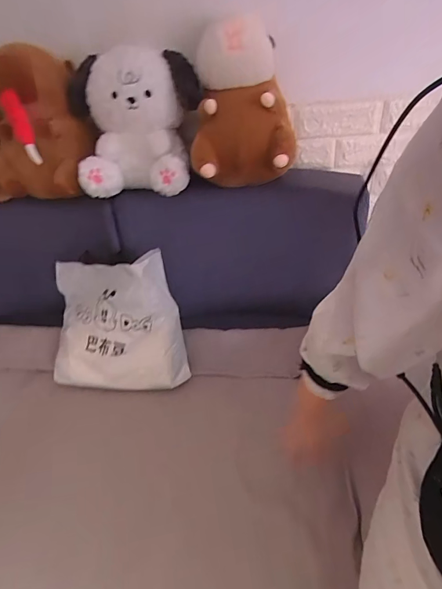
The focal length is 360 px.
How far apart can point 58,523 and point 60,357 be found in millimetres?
344

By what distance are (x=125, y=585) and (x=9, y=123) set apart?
84.0cm

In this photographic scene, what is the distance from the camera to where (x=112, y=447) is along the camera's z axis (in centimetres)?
70.2

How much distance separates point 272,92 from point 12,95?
1.527ft

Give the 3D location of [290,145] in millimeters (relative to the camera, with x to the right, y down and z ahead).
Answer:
(133, -282, 673)

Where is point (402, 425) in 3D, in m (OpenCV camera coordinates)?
(0.230, 0.165, 0.449)

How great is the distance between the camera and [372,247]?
260 mm

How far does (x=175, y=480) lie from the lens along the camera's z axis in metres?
0.688

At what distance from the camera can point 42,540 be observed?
0.606m

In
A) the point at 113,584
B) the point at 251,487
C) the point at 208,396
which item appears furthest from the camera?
the point at 208,396

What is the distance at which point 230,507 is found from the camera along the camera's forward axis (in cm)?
66.0

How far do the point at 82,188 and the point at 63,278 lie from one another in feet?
0.754

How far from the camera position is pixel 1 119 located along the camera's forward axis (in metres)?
0.703

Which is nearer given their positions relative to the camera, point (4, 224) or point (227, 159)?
point (227, 159)

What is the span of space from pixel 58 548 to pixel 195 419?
0.303m

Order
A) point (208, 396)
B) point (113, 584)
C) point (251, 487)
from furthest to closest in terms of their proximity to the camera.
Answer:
point (208, 396) > point (251, 487) > point (113, 584)

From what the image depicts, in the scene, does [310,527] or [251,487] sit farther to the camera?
[251,487]

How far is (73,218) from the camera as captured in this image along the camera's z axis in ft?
2.809

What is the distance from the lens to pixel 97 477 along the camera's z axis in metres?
0.675

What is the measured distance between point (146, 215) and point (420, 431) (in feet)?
2.166

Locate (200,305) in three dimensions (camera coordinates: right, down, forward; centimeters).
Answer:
(-5.3, 2.8, 93.8)

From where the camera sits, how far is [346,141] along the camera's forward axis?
2.646ft

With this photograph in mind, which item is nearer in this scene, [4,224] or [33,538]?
[33,538]
